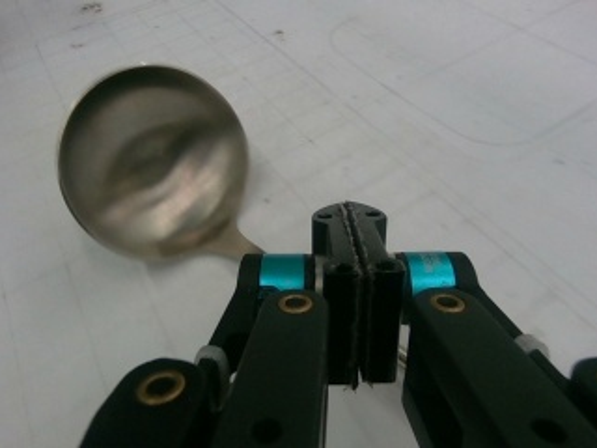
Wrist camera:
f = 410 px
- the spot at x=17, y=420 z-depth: 12.8 centimetres
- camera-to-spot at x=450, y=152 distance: 18.3 centimetres
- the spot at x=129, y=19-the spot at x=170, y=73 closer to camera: the spot at x=170, y=73
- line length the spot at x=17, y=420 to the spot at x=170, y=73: 13.4 centimetres
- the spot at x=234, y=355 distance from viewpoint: 7.2 centimetres
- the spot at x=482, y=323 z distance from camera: 6.0 centimetres
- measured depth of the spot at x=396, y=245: 15.5 centimetres
